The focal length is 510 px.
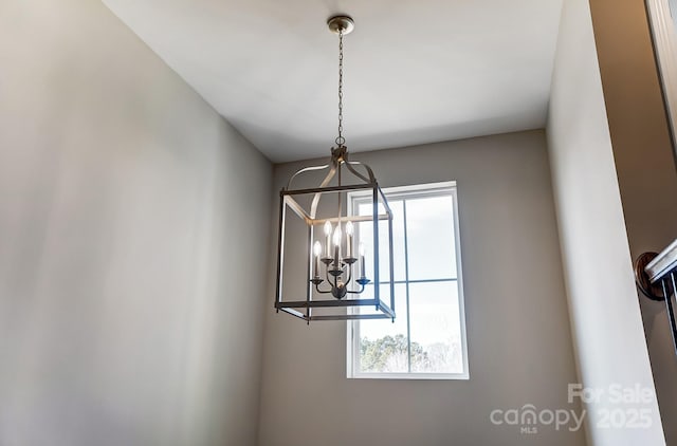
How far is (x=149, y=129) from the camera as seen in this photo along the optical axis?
2.51 meters

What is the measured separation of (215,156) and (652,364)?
2.48 metres

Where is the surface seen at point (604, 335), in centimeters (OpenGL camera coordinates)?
(100, -43, -193)

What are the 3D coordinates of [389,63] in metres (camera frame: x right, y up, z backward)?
(0.27, 0.83, -2.65)

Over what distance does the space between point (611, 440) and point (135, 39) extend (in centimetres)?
266

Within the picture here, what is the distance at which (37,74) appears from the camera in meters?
1.91

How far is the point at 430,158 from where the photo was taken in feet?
11.5

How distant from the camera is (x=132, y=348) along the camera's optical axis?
89.6 inches

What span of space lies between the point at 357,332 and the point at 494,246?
1.05 meters

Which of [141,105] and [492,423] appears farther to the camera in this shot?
[492,423]

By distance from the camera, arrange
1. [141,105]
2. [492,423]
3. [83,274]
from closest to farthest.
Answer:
[83,274] < [141,105] < [492,423]

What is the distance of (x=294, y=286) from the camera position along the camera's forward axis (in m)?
3.52

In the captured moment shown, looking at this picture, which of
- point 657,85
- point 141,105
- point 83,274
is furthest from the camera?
point 141,105

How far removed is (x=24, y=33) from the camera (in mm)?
1859

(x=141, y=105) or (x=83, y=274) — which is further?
(x=141, y=105)

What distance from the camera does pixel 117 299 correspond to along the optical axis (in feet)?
7.23

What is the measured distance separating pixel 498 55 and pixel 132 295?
2.13 metres

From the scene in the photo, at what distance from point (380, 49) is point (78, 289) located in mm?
1747

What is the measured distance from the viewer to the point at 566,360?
289 cm

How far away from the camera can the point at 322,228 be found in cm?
334

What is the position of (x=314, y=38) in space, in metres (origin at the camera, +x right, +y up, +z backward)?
(-0.11, 0.89, -2.45)

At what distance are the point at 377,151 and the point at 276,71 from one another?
1145 mm

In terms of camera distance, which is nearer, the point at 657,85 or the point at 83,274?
the point at 657,85
